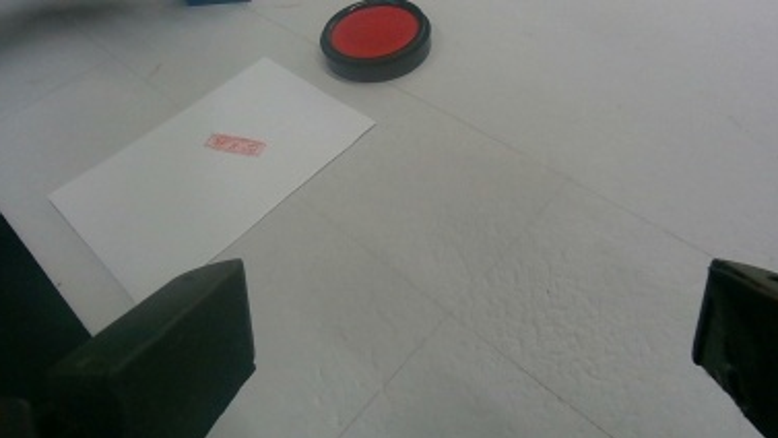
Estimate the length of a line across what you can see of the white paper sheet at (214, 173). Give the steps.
Physical size ≈ 14.7 cm
Edges: (93, 251), (331, 99)
Apparent size = √((331 − 93)² + (251 − 99)²) = 282 px
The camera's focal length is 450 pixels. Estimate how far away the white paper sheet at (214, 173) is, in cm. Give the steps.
Depth = focal length × physical size ÷ apparent size = 450 × 14.7 ÷ 282 = 23.5 cm
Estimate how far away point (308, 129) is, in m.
0.254
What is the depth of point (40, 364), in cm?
19.2
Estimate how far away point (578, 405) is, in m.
0.165
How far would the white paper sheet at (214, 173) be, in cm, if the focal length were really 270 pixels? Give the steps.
Depth = focal length × physical size ÷ apparent size = 270 × 14.7 ÷ 282 = 14.1 cm
